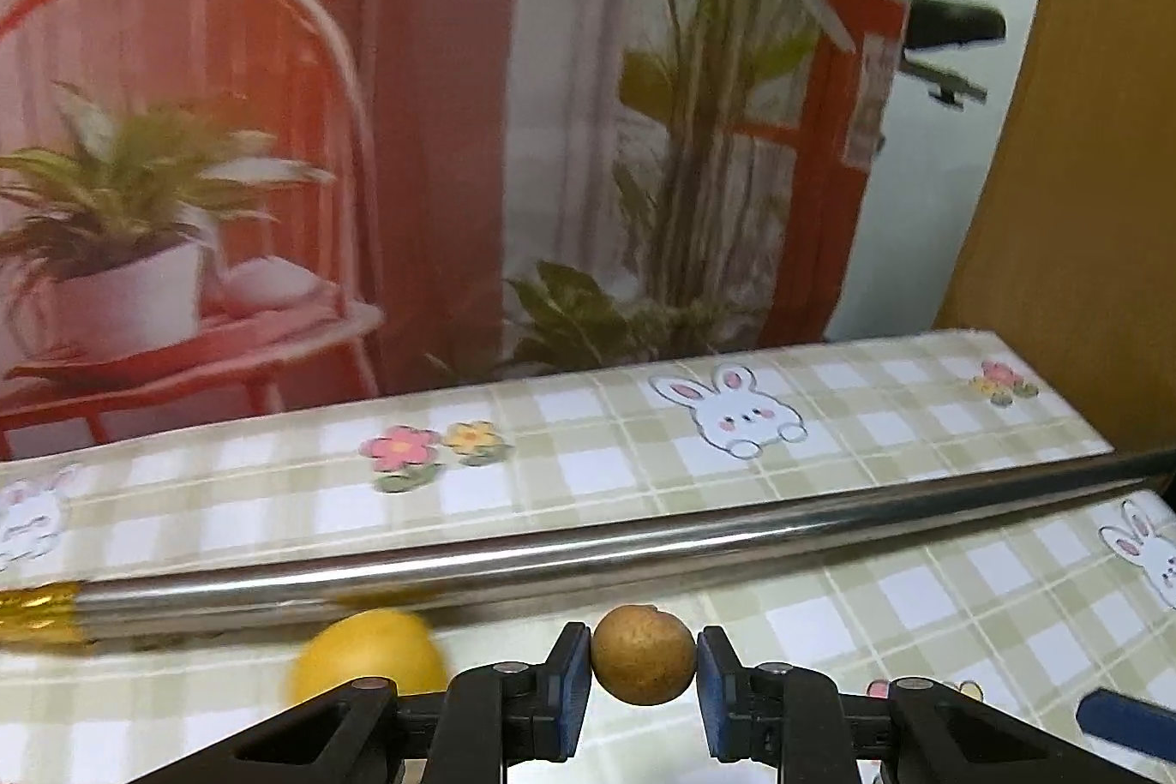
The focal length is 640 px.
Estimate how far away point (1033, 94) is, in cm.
38.4
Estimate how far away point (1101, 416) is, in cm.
46.7
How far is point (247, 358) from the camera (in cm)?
47.4
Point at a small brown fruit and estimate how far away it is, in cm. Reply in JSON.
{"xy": [645, 655], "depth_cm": 13.3}
